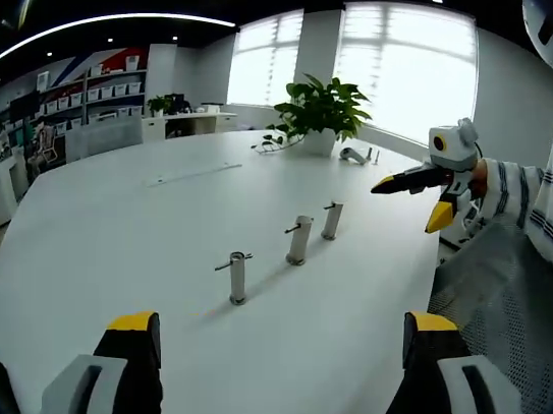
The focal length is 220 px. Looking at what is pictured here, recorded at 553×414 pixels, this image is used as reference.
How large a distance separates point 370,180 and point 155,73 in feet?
17.11

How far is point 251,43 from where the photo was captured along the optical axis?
3140mm

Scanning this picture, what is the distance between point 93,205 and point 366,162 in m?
1.05

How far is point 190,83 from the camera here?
4464 millimetres

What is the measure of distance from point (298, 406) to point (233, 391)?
55 millimetres

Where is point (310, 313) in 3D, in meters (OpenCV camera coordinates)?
(0.036, 0.114, 0.209)

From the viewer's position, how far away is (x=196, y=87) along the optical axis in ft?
14.39

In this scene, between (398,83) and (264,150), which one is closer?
(264,150)

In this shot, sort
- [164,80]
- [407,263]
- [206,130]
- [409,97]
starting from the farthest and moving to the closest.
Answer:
[164,80], [206,130], [409,97], [407,263]

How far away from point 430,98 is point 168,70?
510.5 centimetres

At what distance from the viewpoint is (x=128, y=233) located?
287 millimetres

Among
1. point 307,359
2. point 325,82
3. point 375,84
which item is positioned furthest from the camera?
point 325,82

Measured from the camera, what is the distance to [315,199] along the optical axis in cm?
48.0

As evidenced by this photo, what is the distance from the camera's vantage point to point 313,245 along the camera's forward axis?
32.3cm

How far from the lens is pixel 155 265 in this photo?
0.24 metres

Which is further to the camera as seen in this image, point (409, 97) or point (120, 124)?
point (409, 97)

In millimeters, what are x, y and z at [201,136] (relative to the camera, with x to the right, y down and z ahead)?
(-397, -377, 1059)

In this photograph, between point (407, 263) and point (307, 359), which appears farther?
point (407, 263)

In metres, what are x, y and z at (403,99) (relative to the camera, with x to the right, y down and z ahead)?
(1.407, -1.237, 1.898)

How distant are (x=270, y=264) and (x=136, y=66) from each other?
534.4 centimetres

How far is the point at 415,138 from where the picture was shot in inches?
77.10

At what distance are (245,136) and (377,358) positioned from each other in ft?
3.78

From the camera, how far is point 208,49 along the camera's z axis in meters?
3.88
